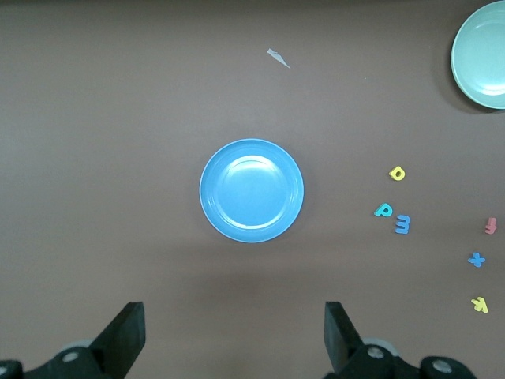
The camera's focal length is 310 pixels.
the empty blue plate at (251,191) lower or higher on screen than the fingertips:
higher
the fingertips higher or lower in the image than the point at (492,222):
lower
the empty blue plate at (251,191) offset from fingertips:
right: 0.1 in / up: 1.1 in / forward: 17.2 in
